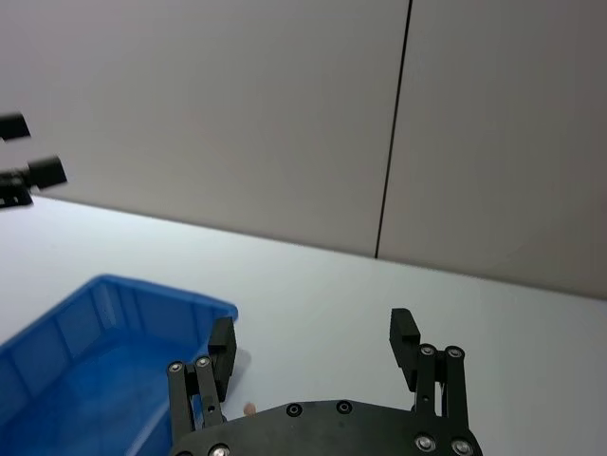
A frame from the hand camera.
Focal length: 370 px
(1) Find the depth of the surface at (133, 161). (in cm) Answer in a sentence.
Solution: The distance between the camera and the surface at (133, 161) comes out to 67.3 centimetres.
(2) is the camera less than 80 centimetres away from the box at (85, 341)
Solution: yes
(3) Calculate the distance from the surface at (133, 161) to the box at (85, 341). (in cm) Reply in plain English.
Solution: Straight-line distance, the surface at (133, 161) to the box at (85, 341): 36.7 centimetres.
(4) Depth to the surface at (303, 298), please. (in cm) Answer in a sentence.
Solution: The surface at (303, 298) appears at a camera distance of 50.7 centimetres.
